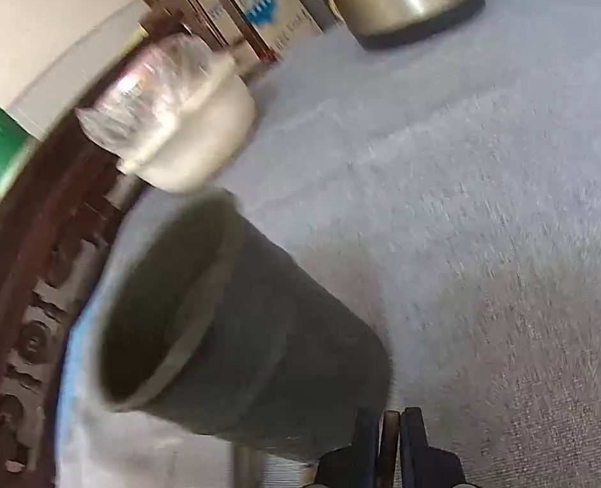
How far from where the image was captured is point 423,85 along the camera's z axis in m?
0.286

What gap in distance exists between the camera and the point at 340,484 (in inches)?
3.06

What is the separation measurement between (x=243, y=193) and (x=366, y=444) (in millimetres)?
285

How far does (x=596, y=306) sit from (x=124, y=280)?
0.591 ft

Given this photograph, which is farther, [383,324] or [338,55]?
[338,55]

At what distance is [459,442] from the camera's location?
12.0 cm

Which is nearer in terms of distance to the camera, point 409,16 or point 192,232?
point 192,232

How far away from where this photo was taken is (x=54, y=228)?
488 millimetres

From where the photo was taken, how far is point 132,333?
0.445 ft

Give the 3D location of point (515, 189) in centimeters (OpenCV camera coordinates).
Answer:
(10.4, -3.1, 17.3)

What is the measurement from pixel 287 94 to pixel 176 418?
0.419 m

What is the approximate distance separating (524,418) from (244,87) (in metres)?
0.423

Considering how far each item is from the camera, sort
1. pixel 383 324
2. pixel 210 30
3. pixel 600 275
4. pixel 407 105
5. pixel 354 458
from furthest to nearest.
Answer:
pixel 210 30 > pixel 407 105 > pixel 383 324 > pixel 600 275 > pixel 354 458

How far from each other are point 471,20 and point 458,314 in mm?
327

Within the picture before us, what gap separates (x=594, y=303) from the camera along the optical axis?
0.117 m

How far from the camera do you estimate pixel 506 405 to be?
0.118 m

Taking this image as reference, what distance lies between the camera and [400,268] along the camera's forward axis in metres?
0.188

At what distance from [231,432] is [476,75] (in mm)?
279

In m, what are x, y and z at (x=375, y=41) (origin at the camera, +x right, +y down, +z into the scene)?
(0.067, -0.220, 0.377)

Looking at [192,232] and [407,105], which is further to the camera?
[407,105]

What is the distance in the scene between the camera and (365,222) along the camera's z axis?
8.85 inches

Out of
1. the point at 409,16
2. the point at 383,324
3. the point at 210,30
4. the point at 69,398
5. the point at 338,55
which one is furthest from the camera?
the point at 210,30

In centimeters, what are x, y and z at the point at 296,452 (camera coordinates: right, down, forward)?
(-0.4, 7.5, 12.9)
